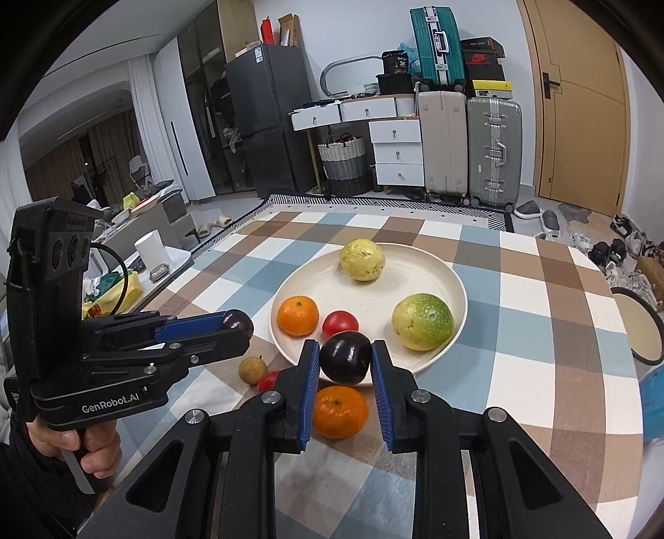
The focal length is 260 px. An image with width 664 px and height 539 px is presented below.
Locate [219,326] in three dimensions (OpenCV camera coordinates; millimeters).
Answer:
(-74, 24, 137)

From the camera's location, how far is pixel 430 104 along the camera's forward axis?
1274mm

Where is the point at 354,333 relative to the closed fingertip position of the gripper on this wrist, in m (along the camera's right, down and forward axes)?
(0.004, -0.012, 0.003)

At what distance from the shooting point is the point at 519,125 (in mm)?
1043

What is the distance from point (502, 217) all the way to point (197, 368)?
1.752 metres

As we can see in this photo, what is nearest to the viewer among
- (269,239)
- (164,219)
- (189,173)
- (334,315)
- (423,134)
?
(334,315)

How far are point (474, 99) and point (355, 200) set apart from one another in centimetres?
121.2

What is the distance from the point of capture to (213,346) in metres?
0.117

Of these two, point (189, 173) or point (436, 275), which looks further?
point (189, 173)

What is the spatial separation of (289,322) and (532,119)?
228.8cm

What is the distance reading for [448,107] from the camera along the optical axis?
4.028 feet

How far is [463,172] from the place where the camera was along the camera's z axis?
1.493m

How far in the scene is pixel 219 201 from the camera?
2.901 m

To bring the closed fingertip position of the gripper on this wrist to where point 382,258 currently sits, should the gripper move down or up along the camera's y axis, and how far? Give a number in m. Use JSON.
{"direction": "up", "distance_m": 0.070}

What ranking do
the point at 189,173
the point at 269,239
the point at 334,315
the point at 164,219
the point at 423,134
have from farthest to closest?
the point at 189,173 > the point at 423,134 > the point at 164,219 > the point at 269,239 > the point at 334,315

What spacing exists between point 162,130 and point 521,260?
4.006m

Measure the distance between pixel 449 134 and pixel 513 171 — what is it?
492 millimetres

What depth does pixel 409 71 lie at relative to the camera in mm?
1245

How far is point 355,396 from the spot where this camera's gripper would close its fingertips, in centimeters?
6.2

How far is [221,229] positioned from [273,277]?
74.24 inches

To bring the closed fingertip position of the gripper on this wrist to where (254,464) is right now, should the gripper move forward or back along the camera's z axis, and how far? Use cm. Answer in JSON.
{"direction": "back", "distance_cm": 8.0}

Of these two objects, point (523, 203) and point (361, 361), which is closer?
point (361, 361)

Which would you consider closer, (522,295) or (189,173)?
(522,295)

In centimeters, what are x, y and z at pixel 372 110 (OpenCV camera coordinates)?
(20.9, -128.4, 152.0)

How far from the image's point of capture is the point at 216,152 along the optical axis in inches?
94.17

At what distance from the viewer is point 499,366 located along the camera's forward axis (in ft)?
0.635

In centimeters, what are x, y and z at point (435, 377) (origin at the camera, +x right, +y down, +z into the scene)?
(7.9, 7.9, 20.2)
